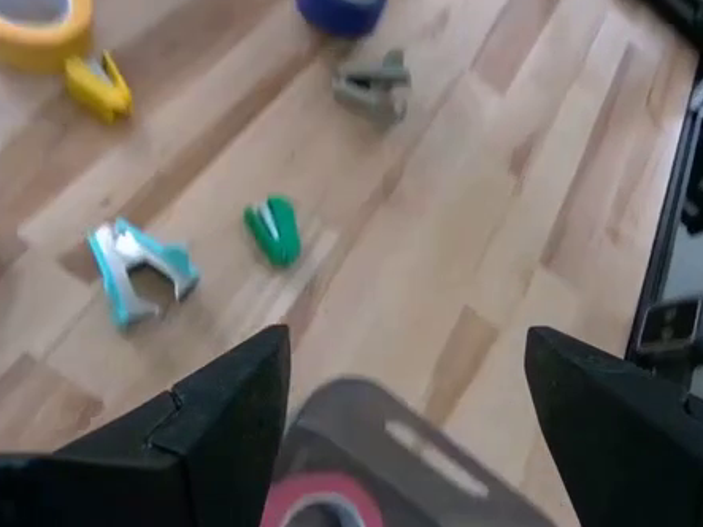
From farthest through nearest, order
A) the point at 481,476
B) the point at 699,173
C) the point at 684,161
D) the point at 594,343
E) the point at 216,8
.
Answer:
the point at 699,173, the point at 684,161, the point at 594,343, the point at 216,8, the point at 481,476

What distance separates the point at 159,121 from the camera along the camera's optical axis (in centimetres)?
31.2

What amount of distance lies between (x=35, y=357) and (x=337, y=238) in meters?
0.176

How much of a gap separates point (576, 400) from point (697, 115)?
0.633 m

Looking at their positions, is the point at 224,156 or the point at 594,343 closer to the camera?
the point at 224,156

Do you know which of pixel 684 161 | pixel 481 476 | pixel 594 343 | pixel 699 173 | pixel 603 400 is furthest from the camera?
pixel 699 173

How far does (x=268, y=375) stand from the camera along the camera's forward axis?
88 mm

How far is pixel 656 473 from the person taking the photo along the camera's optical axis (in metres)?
0.064

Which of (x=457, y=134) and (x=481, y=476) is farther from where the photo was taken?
(x=457, y=134)

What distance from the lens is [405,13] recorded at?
1.422ft

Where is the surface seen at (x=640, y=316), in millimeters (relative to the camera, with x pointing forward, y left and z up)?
(413, -236, -43)

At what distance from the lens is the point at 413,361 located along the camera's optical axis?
323mm

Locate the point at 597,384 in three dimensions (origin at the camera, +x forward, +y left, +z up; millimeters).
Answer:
(76, -37, -18)

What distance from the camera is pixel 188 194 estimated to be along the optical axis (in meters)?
0.303

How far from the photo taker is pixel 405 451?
0.978 ft

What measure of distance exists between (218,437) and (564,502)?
0.334 m

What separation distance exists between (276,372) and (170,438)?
0.106 ft

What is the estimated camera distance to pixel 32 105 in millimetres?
285

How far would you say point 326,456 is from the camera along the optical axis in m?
0.280

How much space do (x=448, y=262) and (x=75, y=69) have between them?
25.7 cm

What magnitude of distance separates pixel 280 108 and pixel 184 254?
13.6 cm

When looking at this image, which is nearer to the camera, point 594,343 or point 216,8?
point 216,8

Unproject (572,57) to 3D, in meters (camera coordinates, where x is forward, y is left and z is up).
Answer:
(0.513, -0.223, 0.208)
